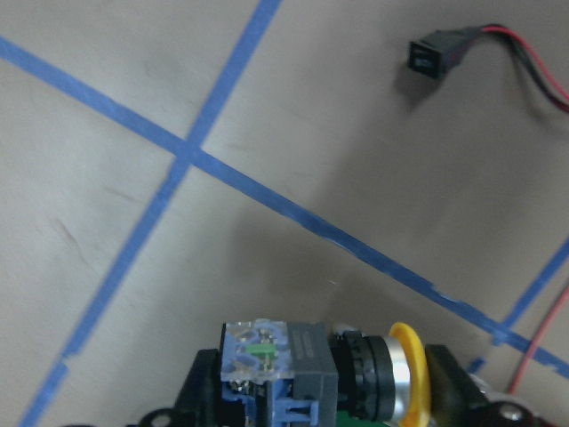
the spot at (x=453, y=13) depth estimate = 0.222 m
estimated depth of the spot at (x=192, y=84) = 0.222 m
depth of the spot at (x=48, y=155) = 0.225 m
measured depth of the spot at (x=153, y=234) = 0.241 m
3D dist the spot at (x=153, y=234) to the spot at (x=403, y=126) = 0.158 m
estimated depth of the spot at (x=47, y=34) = 0.210 m
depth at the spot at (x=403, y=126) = 0.237 m
